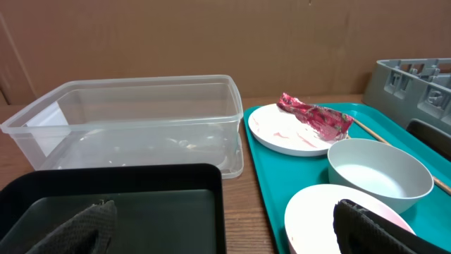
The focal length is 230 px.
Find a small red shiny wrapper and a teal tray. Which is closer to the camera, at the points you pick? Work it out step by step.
Small red shiny wrapper: at (331, 122), depth ~ 40.5 cm
Teal tray: at (289, 173), depth ~ 35.7 cm
Depths: 35.7 < 40.5
Closer to the camera: teal tray
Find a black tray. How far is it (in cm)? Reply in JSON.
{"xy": [166, 197], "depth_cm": 31.8}
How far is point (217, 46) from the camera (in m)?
0.56
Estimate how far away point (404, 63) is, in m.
0.56
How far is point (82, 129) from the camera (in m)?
0.29
